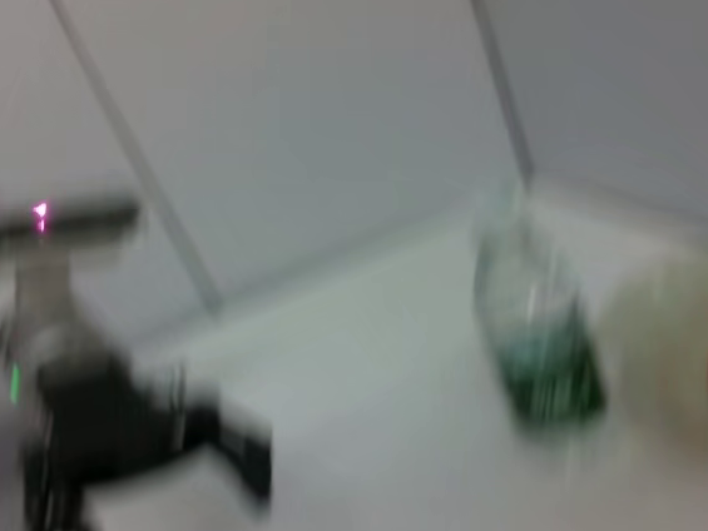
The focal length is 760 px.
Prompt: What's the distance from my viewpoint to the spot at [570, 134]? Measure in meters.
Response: 0.807 meters

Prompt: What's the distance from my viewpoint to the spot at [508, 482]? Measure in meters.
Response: 0.431 meters

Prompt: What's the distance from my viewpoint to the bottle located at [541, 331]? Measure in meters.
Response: 0.421 meters

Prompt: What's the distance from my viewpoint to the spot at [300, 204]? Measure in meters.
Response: 0.866 meters

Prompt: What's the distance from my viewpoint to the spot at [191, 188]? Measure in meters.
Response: 0.829 meters

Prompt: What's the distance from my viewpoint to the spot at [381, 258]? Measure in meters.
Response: 0.770 meters

